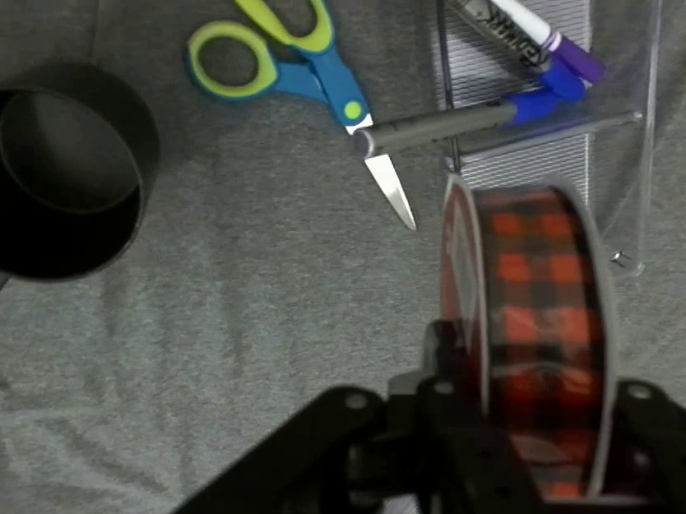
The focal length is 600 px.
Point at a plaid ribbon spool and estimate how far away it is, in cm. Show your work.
Location: (535, 319)
Edge pixels: (468, 351), (604, 336)
Apparent size = sqrt((604 - 468)^2 + (351 - 336)^2) = 137 px
Real size ≈ 3.1 cm
Depth = focal length * real size / apparent size = 600 * 3.1 / 137 = 13.6 cm
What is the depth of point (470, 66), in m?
0.37
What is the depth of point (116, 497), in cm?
44.8
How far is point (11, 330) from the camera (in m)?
0.37
